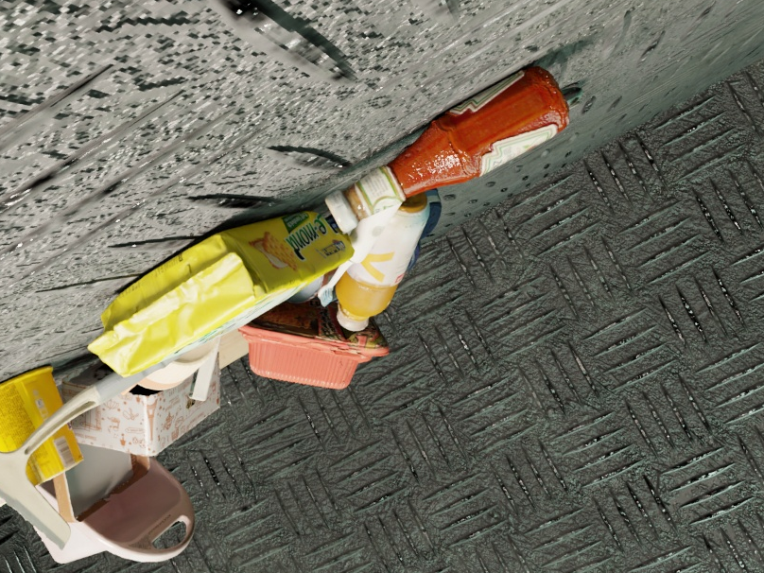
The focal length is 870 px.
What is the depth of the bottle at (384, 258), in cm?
92.0
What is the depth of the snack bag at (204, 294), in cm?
76.9
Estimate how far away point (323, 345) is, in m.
0.997
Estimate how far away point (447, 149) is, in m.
0.678
